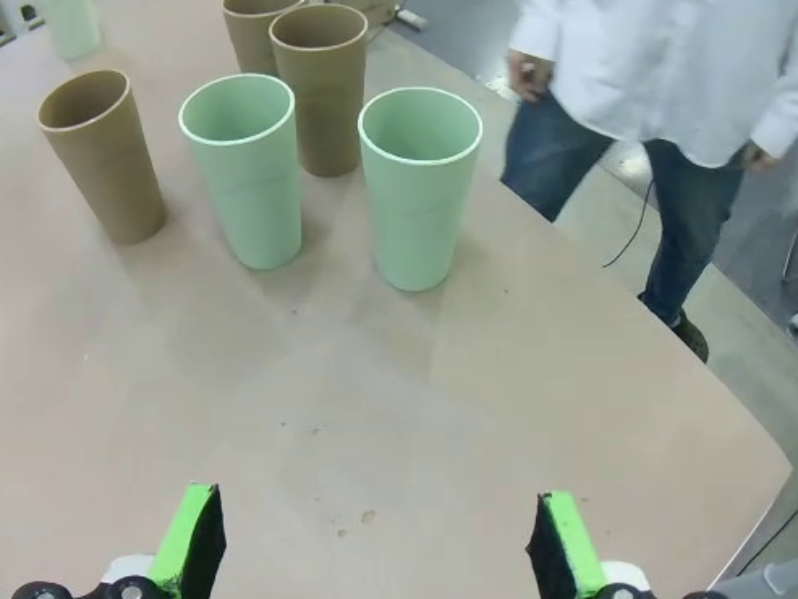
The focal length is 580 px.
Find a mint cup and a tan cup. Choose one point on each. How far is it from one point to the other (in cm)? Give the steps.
Mint cup: pixel (421, 133), depth ≈ 43.9 cm
Tan cup: pixel (104, 141), depth ≈ 43.8 cm
Gap across the image ≈ 25.9 cm
Depth gap = 43.9 - 43.8 = 0.1 cm
Distance = √(gap across the image² + depth gap²) = √(25.9² + 0.1²) = 25.9 cm
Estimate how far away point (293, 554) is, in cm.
39.5
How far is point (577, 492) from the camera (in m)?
0.404
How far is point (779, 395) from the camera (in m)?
1.329
